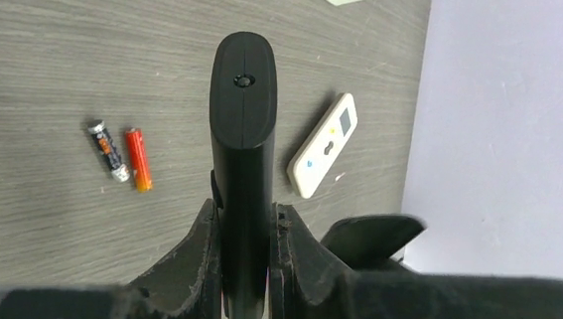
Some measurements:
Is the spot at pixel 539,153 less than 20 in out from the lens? no
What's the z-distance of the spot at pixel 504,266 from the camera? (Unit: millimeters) 749 mm
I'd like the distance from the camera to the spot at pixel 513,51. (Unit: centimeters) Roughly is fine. 72 cm
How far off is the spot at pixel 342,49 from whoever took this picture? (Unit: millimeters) 506 mm
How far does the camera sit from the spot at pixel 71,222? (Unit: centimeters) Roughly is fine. 25 cm
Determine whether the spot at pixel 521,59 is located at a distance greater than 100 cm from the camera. no
